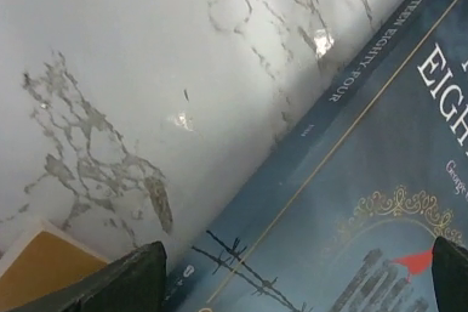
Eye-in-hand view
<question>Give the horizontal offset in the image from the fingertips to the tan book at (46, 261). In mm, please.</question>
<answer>66 millimeters left</answer>
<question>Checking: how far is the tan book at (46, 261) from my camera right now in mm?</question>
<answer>124 millimeters</answer>
